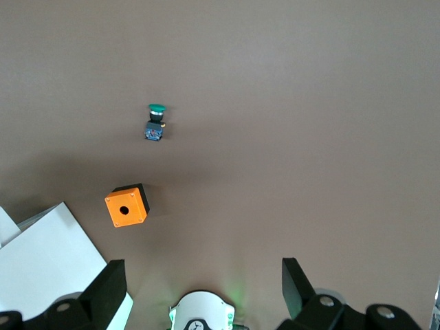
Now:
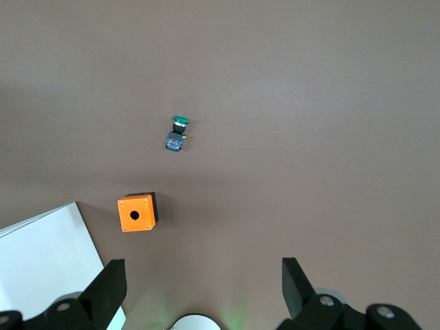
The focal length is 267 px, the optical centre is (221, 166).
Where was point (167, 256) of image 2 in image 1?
[163, 242]
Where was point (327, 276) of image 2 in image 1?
[320, 243]
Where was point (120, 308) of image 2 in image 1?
[126, 293]
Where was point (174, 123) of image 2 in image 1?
[151, 112]
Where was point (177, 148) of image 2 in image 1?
[157, 137]
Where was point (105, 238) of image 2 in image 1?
[100, 232]
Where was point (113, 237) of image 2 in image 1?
[107, 230]
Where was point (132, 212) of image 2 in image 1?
[121, 208]
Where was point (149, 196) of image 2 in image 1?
[136, 189]
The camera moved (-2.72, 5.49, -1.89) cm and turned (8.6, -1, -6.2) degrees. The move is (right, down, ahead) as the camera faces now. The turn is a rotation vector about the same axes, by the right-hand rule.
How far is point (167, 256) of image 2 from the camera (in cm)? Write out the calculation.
In image 1: (163, 242)
Lens distortion: small
Corrected for the turn = (163, 242) rotated by (-8.6, 1, 6.2) degrees = (154, 280)
Shift in y = 280 − 256 = 24 px
Pixels from centre = 280 − 166 = 114 px
Depth = (focal length × move down − pixels from centre × move ahead) / shift = (267 × 5.49 − 114 × (-1.89)) / 24 = (1465.83 − (-215.46)) / 24 = 1681.29 / 24 = 70.1 cm
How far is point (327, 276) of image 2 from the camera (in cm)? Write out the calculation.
In image 1: (320, 243)
Lens distortion: small
Corrected for the turn = (320, 243) rotated by (-8.6, 1, 6.2) degrees = (320, 301)
Shift in y = 301 − 276 = 25 px
Pixels from centre = 301 − 166 = 135 px
Depth = (focal length × move down − pixels from centre × move ahead) / shift = (267 × 5.49 − 135 × (-1.89)) / 25 = (1465.83 − (-255.15)) / 25 = 1720.98 / 25 = 68.8 cm
